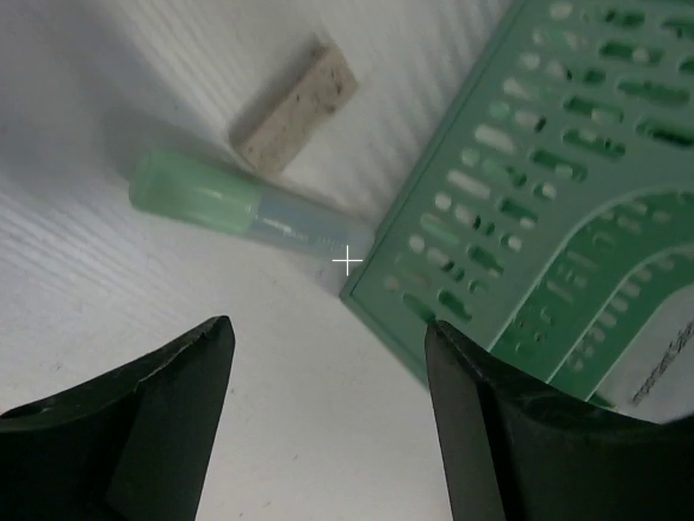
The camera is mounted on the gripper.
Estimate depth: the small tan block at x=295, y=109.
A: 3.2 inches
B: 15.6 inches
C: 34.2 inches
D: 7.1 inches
D
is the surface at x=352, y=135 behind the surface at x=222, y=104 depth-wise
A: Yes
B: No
A
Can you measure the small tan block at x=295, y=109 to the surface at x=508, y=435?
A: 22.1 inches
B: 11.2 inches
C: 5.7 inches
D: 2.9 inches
C
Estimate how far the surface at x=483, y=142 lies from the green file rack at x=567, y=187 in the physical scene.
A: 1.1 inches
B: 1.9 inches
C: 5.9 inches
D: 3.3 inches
B
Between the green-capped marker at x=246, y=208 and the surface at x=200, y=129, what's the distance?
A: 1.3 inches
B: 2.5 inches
A
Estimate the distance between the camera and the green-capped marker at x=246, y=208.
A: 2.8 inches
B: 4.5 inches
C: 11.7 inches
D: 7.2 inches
D
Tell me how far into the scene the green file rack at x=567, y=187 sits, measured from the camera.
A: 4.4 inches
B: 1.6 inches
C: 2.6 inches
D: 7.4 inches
D
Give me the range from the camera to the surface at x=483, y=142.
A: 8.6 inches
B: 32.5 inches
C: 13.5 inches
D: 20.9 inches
A
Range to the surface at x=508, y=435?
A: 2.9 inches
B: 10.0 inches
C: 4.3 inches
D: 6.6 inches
A
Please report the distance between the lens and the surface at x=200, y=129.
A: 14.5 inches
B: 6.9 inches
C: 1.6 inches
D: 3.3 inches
B
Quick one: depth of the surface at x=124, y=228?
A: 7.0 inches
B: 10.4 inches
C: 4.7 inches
A
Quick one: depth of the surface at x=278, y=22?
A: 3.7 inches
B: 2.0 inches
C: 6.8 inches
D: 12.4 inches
C
